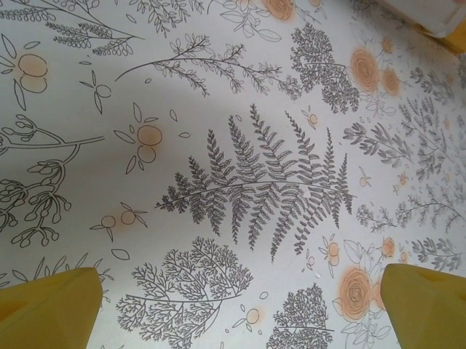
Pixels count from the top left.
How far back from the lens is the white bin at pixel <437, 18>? 0.272 m.
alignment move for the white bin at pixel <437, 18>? Move 0.192 m right and 0.089 m up to align with the white bin at pixel <437, 18>.
